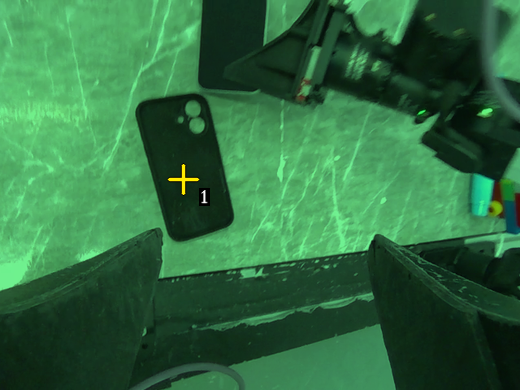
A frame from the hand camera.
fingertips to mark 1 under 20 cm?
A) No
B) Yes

A)

